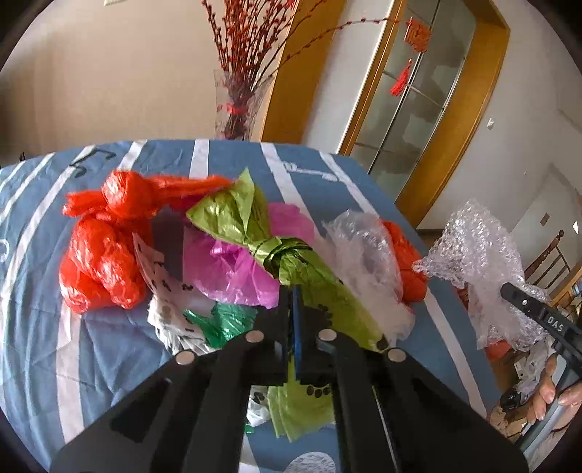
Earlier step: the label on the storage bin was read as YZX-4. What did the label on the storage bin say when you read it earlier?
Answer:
YZX-4
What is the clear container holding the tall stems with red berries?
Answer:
A glass vase
Distance of the table seen at (119, 348) relative to the point at (248, 190)? I need it in meters. Use a full sentence.
Answer:
The point at (248, 190) and the table seen at (119, 348) sit about 0.166 m from each other.
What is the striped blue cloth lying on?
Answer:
The striped blue cloth is spread over the table.
Does the table seen at (119, 348) or the point at (128, 138) sit farther from the camera? Use a full sentence.
Answer:
Of the table seen at (119, 348) and the point at (128, 138), the one with the larger depth is the point at (128, 138).
Is the point at (132, 356) nearer than 0.07 m to the camera or not?
Answer:
no
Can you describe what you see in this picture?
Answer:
Several crumpled and knotted plastic bags in different colours lie on a table with a striped blue cloth, with dark gripper fingers in front, a vase of red-berried stems behind, and a person's hand at the right holding another gripper with a translucent bag.
